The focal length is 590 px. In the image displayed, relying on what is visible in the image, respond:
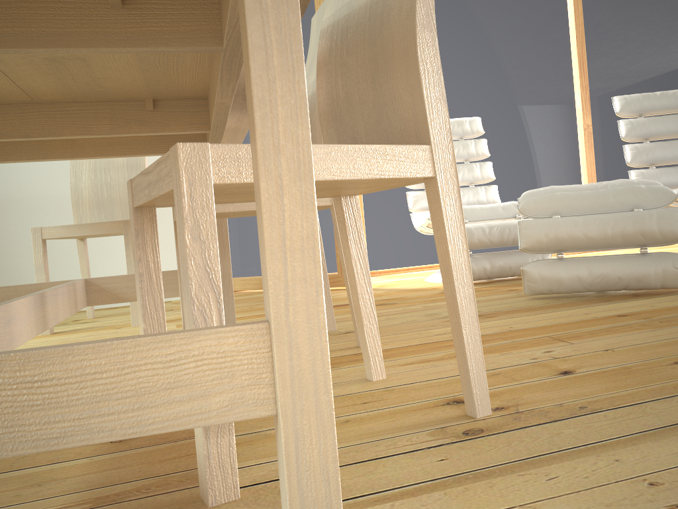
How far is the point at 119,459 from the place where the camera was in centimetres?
89

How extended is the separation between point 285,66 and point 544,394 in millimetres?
764

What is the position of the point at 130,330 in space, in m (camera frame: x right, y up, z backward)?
(-0.82, -0.37, -2.30)

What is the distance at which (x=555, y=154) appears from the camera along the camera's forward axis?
14.3 ft

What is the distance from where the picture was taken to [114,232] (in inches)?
94.3

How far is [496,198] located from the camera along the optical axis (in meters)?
3.52

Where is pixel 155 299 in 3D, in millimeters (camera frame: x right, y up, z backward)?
(-323, -110, -1033)

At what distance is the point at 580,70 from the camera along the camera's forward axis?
14.5 ft

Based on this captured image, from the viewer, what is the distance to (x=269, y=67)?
1.85 ft

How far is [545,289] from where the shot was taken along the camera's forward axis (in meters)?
2.18

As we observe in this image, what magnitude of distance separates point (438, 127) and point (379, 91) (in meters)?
0.15

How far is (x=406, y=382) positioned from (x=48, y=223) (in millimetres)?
2698

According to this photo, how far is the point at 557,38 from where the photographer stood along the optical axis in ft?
14.4

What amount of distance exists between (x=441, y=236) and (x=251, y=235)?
8.63ft

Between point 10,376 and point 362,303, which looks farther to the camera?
point 362,303

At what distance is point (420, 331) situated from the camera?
69.0 inches

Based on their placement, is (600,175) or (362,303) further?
(600,175)

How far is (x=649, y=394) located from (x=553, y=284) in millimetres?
1206

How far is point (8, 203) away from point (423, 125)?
296cm

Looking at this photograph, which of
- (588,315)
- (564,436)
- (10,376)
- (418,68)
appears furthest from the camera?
(588,315)

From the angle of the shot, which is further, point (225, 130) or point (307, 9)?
point (307, 9)

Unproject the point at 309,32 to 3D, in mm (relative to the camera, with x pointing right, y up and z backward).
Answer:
(-162, 1118, -3219)

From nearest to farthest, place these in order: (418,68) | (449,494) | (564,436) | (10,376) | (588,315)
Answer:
(10,376), (449,494), (564,436), (418,68), (588,315)
